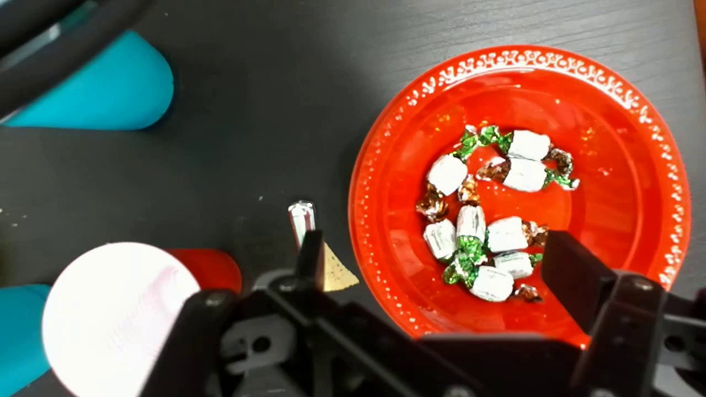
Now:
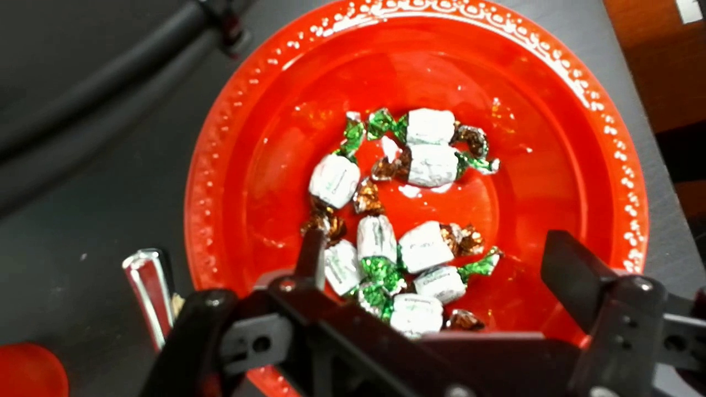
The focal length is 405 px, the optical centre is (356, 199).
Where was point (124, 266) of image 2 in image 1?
[289, 209]
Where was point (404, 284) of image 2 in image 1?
[485, 259]
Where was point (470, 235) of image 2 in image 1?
[544, 232]
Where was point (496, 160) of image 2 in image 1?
[577, 179]
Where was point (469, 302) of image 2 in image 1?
[533, 280]
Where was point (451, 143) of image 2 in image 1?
[543, 160]
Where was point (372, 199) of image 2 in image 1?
[473, 193]
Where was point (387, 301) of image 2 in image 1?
[473, 269]
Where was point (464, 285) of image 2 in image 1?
[532, 268]
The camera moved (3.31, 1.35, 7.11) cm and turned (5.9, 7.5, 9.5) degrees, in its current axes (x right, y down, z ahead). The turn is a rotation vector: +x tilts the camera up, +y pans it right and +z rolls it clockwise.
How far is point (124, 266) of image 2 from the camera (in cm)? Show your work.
Same point in image 1: (289, 209)
Lens distortion: small
Without the rotation = (289, 209) rotated by (-5.9, -7.5, -9.5) degrees = (239, 268)
Shift in x = 239 - 124 = 115 px
Pixels from centre = 239 - 356 = -117 px
Depth = (focal length * move right - pixels from centre * move ahead) / shift = (405 * 3.31 - (-117) * 7.11) / 115 = (1340.55 - (-831.87)) / 115 = 2172.42 / 115 = 18.9 cm
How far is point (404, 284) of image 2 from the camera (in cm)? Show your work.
Same point in image 1: (485, 259)
Lens distortion: small
Without the rotation = (485, 259) rotated by (-5.9, -7.5, -9.5) degrees = (442, 282)
Shift in x = 442 - 404 = 38 px
Pixels from centre = 442 - 356 = 86 px
Depth = (focal length * move right - pixels from centre * move ahead) / shift = (405 * 3.31 - 86 * 7.11) / 38 = (1340.55 - 611.46) / 38 = 729.09 / 38 = 19.2 cm
